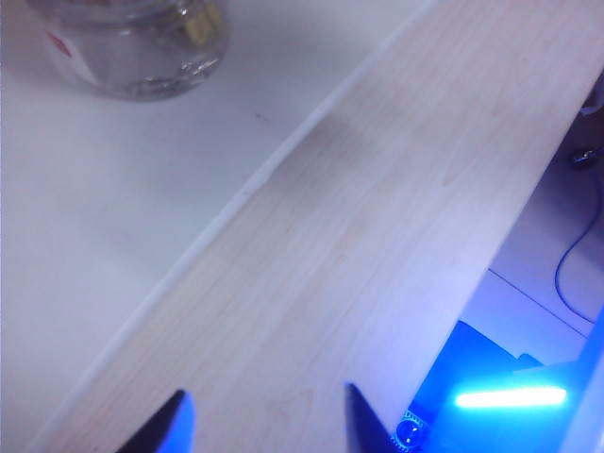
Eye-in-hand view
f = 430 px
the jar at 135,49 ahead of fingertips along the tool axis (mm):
201
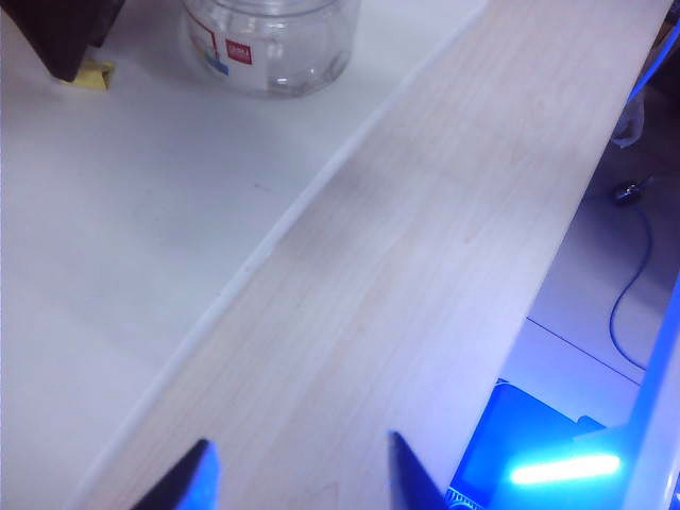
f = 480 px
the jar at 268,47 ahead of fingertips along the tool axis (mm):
211
